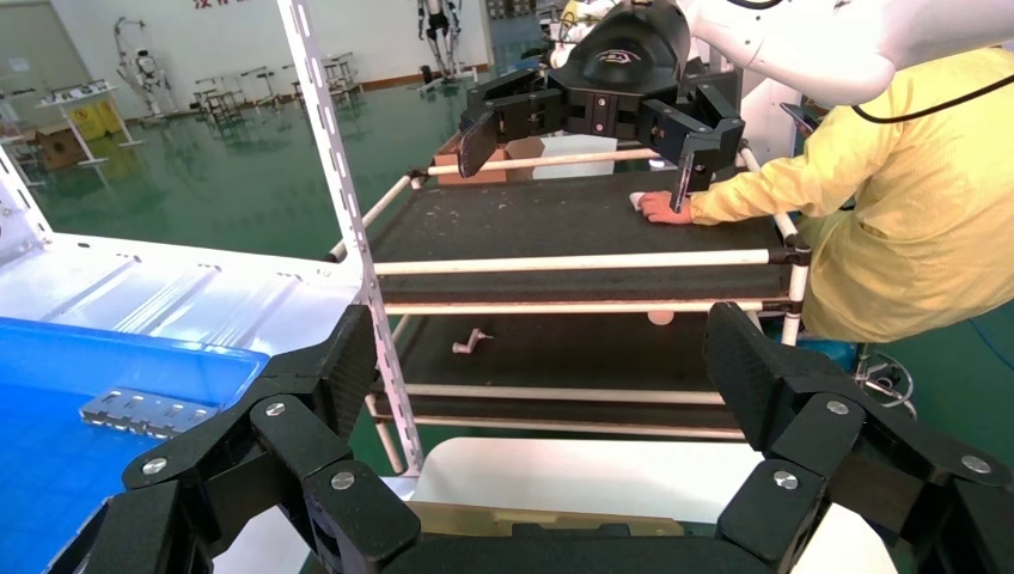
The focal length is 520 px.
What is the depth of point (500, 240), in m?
1.377
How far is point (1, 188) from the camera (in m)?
0.704
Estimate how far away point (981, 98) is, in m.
1.012
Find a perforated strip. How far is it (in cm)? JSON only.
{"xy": [148, 410], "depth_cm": 46.7}
